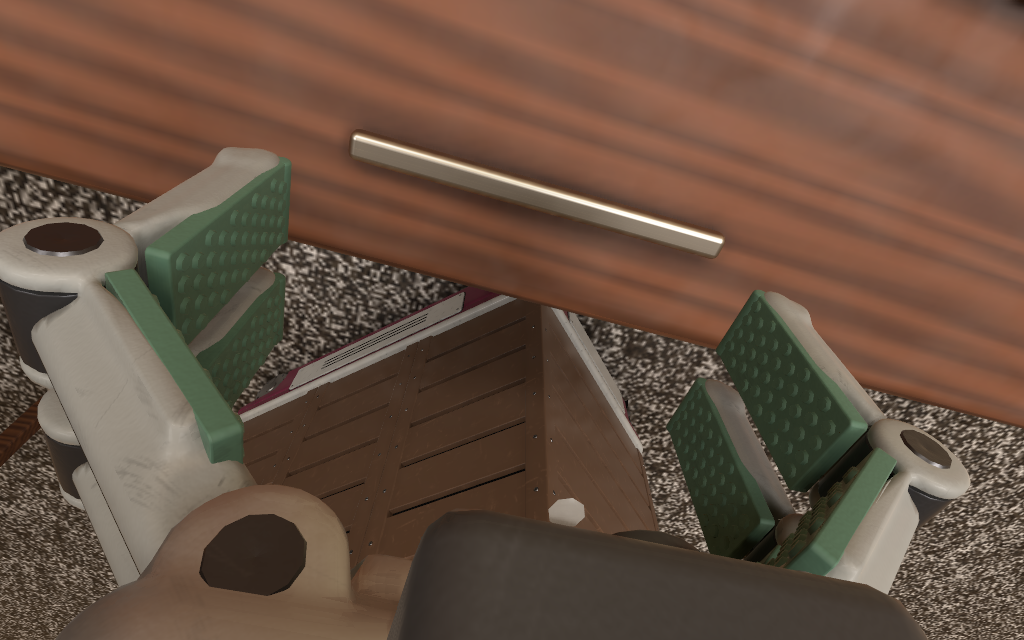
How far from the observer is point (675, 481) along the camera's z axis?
4.812ft

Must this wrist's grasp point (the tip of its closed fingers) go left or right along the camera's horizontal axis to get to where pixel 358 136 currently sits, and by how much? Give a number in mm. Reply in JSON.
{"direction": "left", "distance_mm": 54}

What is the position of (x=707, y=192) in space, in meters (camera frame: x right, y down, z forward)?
(0.076, -0.050, 0.205)

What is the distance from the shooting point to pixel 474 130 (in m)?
0.193

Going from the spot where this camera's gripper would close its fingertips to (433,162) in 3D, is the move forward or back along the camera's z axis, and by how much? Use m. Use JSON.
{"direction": "forward", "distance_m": 0.057}

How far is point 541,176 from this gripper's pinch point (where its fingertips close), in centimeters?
8.6

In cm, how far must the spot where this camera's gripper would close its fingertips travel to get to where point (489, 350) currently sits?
72.1

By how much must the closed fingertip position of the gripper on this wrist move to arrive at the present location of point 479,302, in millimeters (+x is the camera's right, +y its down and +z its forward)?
(-60, -31, 848)

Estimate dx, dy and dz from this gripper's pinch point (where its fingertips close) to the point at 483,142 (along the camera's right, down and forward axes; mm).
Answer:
(-10, -64, 60)

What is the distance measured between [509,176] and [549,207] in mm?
19

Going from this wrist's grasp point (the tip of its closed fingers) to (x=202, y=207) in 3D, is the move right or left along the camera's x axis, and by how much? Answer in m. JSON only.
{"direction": "left", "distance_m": 0.051}

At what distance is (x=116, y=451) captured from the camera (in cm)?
5.6

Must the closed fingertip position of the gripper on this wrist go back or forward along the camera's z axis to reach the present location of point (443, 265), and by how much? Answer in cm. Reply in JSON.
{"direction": "forward", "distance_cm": 9.1}

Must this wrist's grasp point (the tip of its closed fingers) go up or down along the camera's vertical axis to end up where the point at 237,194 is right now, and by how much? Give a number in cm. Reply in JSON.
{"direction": "up", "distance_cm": 2.1}

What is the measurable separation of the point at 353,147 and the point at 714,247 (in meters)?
0.143

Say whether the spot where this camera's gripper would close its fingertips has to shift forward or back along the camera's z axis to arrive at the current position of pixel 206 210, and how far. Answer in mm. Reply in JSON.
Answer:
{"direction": "back", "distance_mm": 47}

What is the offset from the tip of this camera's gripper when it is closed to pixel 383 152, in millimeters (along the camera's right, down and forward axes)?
(-46, -59, 55)

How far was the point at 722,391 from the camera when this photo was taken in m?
0.142

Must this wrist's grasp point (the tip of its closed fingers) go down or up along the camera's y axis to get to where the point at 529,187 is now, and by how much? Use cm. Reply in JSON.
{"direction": "up", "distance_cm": 4.8}
